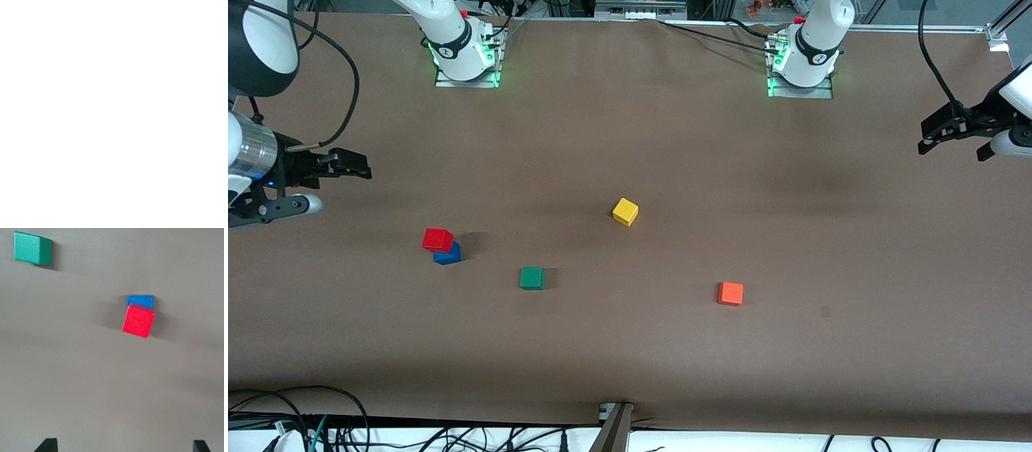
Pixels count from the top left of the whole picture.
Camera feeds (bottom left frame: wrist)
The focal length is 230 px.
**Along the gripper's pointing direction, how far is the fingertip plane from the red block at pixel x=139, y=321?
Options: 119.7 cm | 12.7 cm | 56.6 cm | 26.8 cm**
26.8 cm

